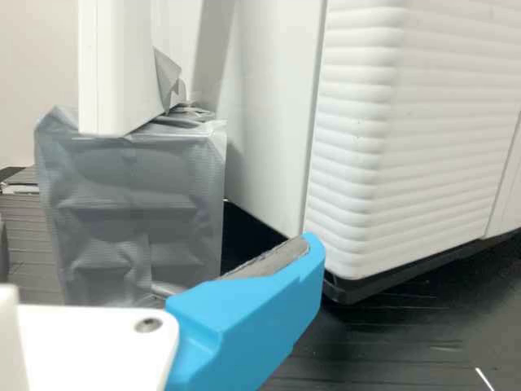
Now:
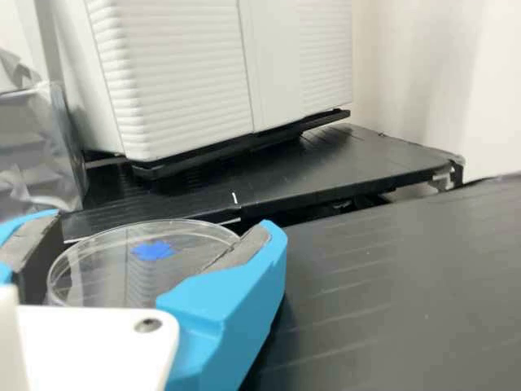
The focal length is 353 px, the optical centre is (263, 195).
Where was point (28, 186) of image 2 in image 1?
[154, 267]
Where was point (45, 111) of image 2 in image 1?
[213, 169]
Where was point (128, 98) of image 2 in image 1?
[351, 182]
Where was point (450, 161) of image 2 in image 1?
out of view
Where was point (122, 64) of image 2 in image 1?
[367, 128]
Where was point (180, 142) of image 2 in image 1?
[397, 255]
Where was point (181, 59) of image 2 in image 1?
[447, 127]
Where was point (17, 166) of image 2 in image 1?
[147, 238]
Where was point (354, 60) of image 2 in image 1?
out of view
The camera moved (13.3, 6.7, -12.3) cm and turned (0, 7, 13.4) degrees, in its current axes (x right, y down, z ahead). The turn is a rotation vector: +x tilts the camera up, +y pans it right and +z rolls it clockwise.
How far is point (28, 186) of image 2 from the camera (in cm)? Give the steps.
Same point in image 1: (154, 267)
Lens distortion: small
Corrected for the turn = (154, 267) rotated by (0, -7, -13.4) degrees = (126, 300)
Disparity in y = 300 − 186 = 114 px
Pixels from centre = 300 − 195 = 105 px
Depth = (focal length × move down − pixels from centre × move ahead) / disparity = (353 × 6.7 − 105 × (-12.3)) / 114 = (2365.1 − (-1291.5)) / 114 = 3656.6 / 114 = 32.1 cm
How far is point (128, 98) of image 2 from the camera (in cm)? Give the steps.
Same point in image 1: (351, 182)
Lens distortion: small
Corrected for the turn = (351, 182) rotated by (0, -7, -13.4) degrees = (301, 168)
Disparity in x = 301 − 128 = 173 px
Pixels from centre = 301 − 263 = 38 px
Depth = (focal length × move right − pixels from centre × move ahead) / disparity = (353 × 13.3 − 38 × (-12.3)) / 173 = (4694.9 − (-467.4)) / 173 = 5162.3 / 173 = 29.8 cm
